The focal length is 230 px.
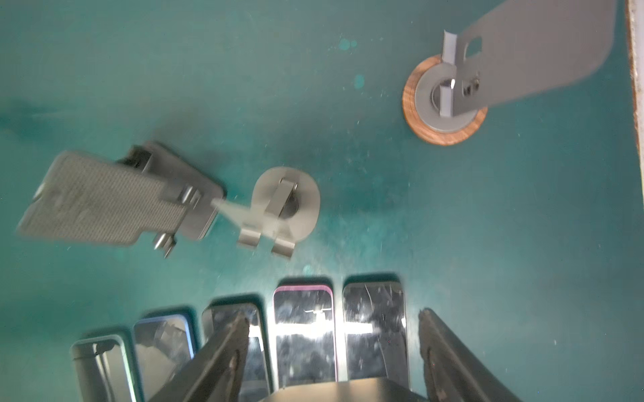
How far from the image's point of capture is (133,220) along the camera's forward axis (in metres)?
0.200

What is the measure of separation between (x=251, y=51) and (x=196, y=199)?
0.577ft

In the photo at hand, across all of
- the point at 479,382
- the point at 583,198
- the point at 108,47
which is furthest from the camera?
the point at 108,47

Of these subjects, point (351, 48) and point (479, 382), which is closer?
point (479, 382)

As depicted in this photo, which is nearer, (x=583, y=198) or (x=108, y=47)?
(x=583, y=198)

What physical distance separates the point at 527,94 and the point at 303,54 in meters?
0.222

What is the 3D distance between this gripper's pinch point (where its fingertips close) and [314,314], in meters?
0.193

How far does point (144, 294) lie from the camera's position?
28.6 cm

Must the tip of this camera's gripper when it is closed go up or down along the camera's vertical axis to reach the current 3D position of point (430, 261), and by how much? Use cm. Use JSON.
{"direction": "down", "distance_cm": 2.2}

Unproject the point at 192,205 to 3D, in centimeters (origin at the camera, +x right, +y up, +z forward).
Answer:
(-14.4, -1.0, 23.4)

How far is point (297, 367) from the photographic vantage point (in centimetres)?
27.4

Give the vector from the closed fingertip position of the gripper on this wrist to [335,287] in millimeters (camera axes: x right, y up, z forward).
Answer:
(7, -53, 177)

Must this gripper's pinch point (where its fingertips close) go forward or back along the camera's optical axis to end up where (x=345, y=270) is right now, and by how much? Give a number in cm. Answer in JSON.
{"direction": "forward", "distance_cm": 17.6}

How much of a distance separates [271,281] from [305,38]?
0.276 meters

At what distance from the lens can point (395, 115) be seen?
0.263 m

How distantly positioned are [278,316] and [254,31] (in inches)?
12.66

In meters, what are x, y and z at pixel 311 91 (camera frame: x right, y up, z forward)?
(-0.023, 0.115, 0.268)

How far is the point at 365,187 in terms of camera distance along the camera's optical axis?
0.875 feet

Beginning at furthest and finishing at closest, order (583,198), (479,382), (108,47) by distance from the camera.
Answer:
(108,47)
(583,198)
(479,382)

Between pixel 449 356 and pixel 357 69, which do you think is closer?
pixel 449 356

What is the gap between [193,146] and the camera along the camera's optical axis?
279 millimetres

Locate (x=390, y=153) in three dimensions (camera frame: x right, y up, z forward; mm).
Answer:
(70, 45, 264)

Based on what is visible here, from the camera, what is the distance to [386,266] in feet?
0.877

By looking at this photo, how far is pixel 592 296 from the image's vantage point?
0.833 feet

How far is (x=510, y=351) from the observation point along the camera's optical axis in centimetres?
26.0

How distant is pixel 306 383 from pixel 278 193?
8.56 inches

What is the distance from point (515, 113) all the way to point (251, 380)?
42.7 cm
